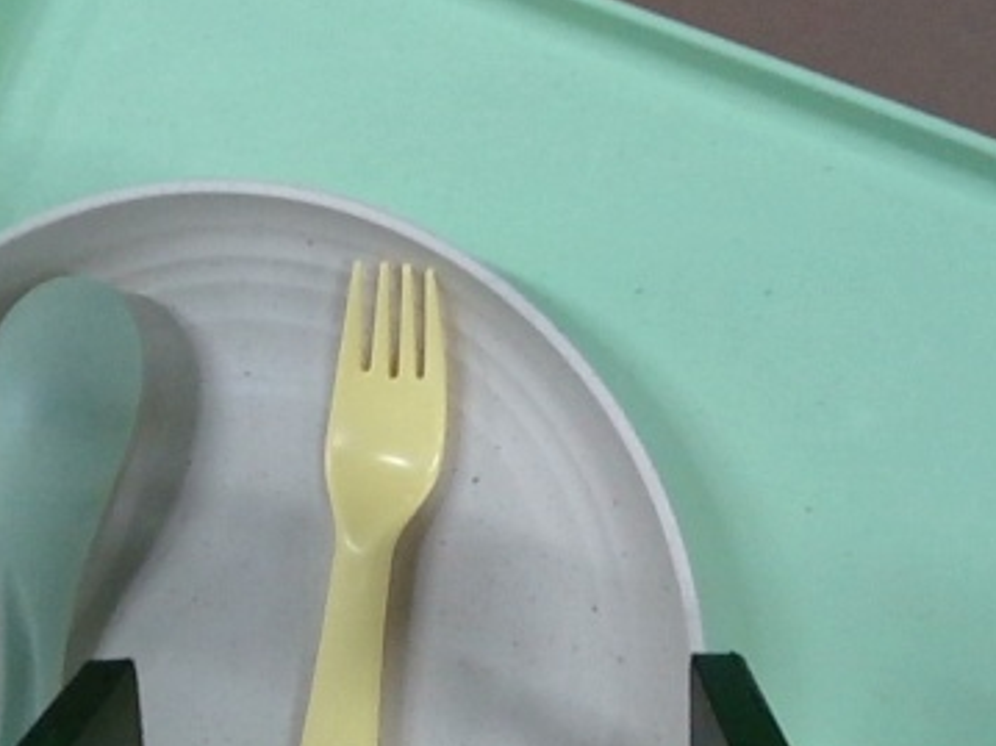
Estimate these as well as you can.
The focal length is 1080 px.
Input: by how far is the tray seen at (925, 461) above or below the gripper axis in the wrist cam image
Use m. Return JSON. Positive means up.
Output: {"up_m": 0.019}
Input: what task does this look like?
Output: probably picking up or arranging tableware
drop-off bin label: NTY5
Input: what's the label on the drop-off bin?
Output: NTY5
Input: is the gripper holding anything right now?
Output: no, nothing in its jaws
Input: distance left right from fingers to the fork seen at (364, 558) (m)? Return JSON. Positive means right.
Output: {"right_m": -0.013}
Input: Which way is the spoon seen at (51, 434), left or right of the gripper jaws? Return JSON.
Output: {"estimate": "left"}
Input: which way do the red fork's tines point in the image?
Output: up, but the fork is yellow
